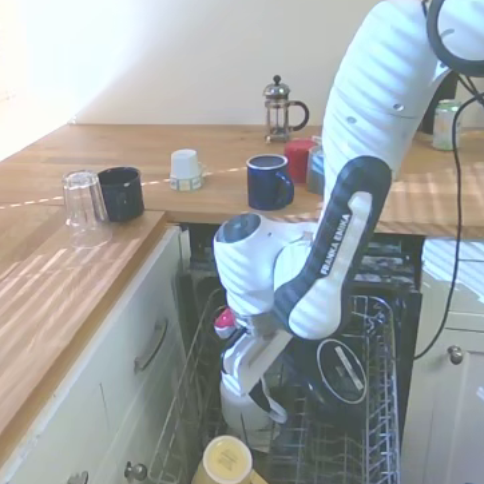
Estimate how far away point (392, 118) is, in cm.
57.0
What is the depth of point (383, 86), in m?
0.554
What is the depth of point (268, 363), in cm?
83.3
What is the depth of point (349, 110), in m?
0.586
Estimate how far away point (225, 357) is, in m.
0.773
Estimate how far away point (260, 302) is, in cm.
76.7
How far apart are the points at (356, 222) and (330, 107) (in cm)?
13.5
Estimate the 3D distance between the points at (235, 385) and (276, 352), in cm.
9.2
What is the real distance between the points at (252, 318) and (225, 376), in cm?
10.3
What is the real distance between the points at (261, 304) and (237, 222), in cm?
12.5
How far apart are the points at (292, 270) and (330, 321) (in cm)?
7.8
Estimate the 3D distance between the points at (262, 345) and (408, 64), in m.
0.474
